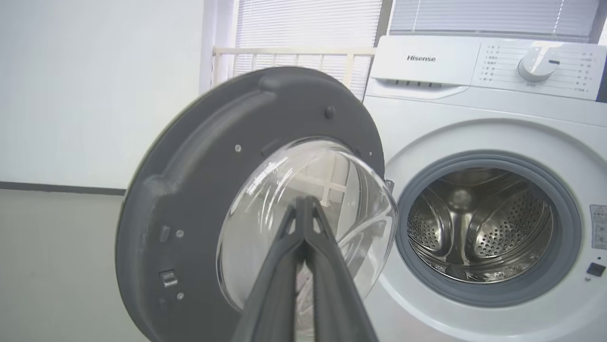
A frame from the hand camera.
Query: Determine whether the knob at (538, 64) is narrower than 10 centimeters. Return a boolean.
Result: True
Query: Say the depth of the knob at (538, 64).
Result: Approximately 38.2 centimeters
